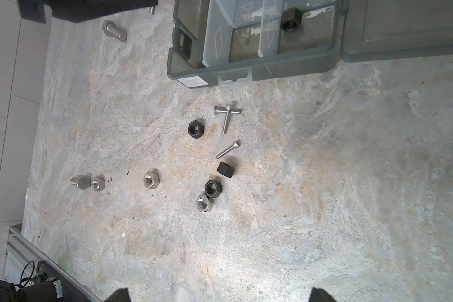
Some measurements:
Which would survive longer if the image were gradually cropped from the left: the silver nut at (204, 203) or the black nut at (290, 19)?
Answer: The black nut
To keep a tool well away from the silver nut at (204, 203), on which side of the black nut at (290, 19) should it wait, right or left in the image?
Answer: Right
If the two objects were actually the same size, which would look bigger in the image, the thick bolt at (81, 182) or the black nut at (290, 19)?
Answer: The black nut
